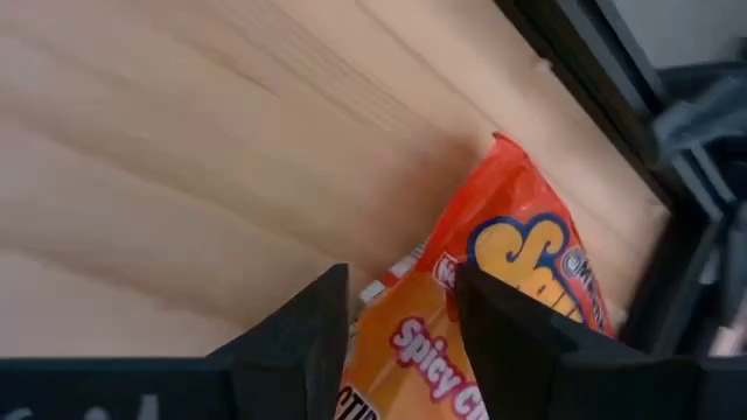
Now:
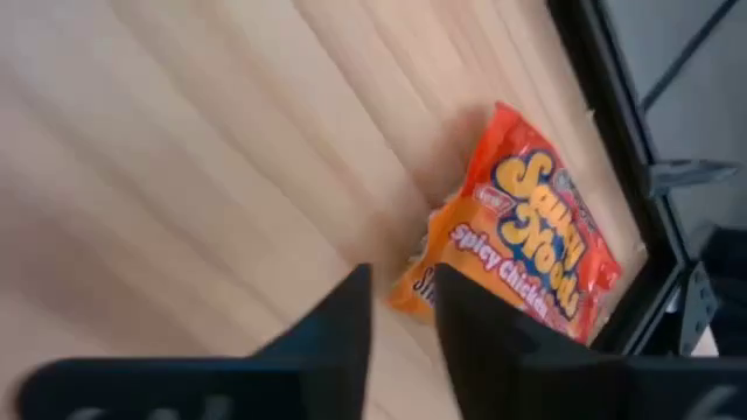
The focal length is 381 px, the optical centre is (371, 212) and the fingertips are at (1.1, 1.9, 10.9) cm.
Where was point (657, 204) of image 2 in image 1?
[673, 164]
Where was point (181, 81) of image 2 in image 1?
out of view
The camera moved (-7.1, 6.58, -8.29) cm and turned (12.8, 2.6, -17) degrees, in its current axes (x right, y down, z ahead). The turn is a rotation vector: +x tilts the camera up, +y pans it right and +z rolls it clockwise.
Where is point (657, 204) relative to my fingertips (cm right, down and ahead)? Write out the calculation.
Match in image 1: (673, 164)
Lens distortion: small
With the camera's turn undone = (673, 164) rotated by (-12.8, -2.6, 17) degrees = (641, 335)
Shift in y = 335 - 204 = 131 px
Pixels from centre = 335 - 212 = 123 px
Depth = (focal length * move down - pixels from centre * move ahead) / shift = (381 * 6.58 - 123 * (-8.29)) / 131 = (2506.98 - (-1019.67)) / 131 = 3526.65 / 131 = 26.9 cm
Right of the camera ≈ 20.5 cm
Down from the camera ≈ -0.6 cm
Offset = (right, down, depth) - fingertips = (20.5, -0.6, 26.9) - (1.1, 1.9, 10.9) = (19.4, -2.5, 16.0) cm
If I closed now, would that point be between the fingertips? no
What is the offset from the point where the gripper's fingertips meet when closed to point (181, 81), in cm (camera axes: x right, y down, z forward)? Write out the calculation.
Match in image 1: out of view, so can't triangulate
Estimated depth ≈ 13.7 cm
Right of the camera = (x - centre x) * depth / focal length = (181 - 371) * 13.7 / 381 = -6.8 cm
Down from the camera = (y - centre y) * depth / focal length = (81 - 212) * 13.7 / 381 = -4.7 cm
Offset = (right, down, depth) - fingertips = (-6.8, -4.7, 13.7) - (1.1, 1.9, 10.9) = (-7.9, -6.6, 2.8) cm
If I closed now, would that point be between the fingertips? no
